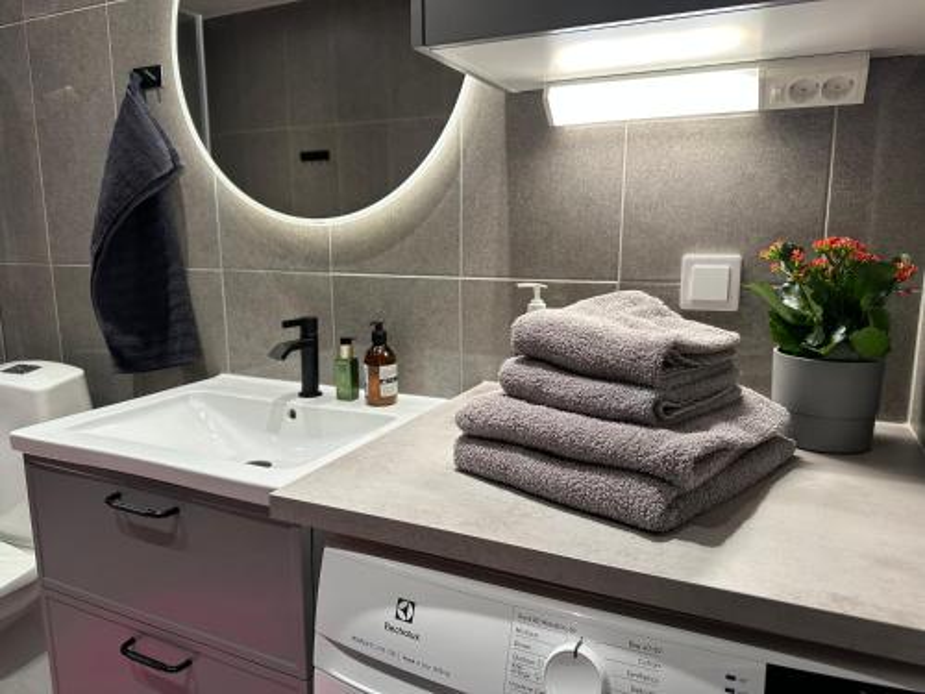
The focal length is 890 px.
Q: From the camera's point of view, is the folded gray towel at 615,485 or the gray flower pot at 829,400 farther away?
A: the gray flower pot
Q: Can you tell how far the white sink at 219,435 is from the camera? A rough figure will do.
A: 1.5 meters
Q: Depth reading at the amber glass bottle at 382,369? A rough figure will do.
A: 1.4 meters
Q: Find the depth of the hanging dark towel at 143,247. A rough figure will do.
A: 1.6 meters
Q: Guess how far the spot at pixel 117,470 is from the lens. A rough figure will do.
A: 1.2 meters
